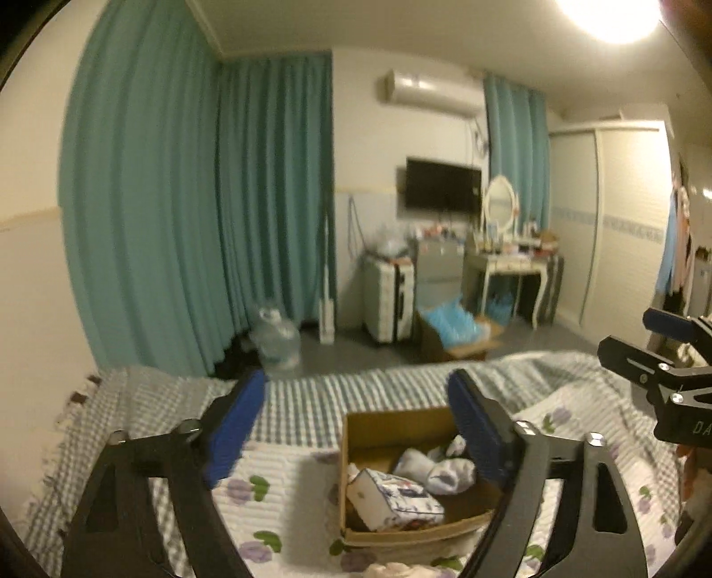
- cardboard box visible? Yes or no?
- yes
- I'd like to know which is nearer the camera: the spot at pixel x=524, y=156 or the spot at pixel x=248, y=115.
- It's the spot at pixel x=248, y=115.
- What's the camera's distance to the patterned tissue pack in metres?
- Depth: 0.25 m.
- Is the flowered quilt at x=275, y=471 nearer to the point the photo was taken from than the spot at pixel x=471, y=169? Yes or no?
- yes
